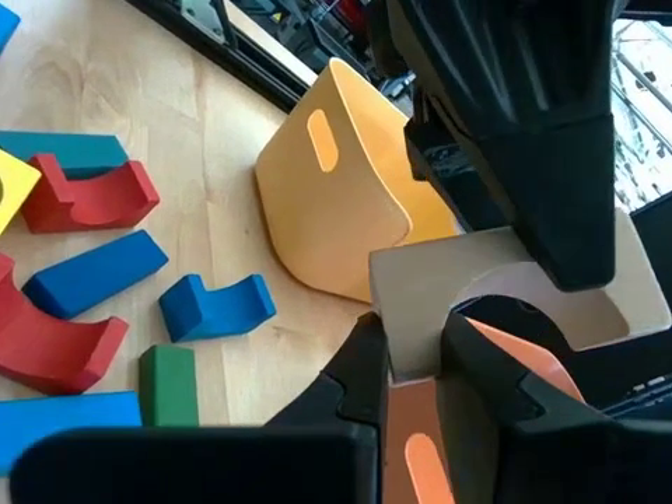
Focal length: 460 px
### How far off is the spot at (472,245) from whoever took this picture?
approximately 10.1 centimeters

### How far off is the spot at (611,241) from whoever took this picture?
approximately 9.4 centimeters

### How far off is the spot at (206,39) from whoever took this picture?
approximately 46.6 centimeters

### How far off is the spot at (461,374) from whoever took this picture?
approximately 7.5 centimeters

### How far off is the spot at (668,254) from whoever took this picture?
approximately 123.6 centimeters

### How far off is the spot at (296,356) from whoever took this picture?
approximately 33.4 centimeters

